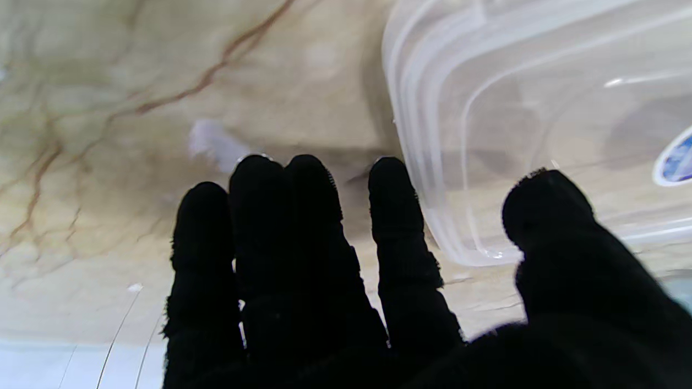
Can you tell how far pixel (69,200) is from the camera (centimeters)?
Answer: 14.5
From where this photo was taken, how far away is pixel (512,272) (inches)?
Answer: 8.1
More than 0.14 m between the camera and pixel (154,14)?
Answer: No.
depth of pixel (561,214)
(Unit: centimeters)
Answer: 6.9
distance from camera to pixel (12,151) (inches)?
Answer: 4.7
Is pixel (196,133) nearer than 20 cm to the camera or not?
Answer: Yes.
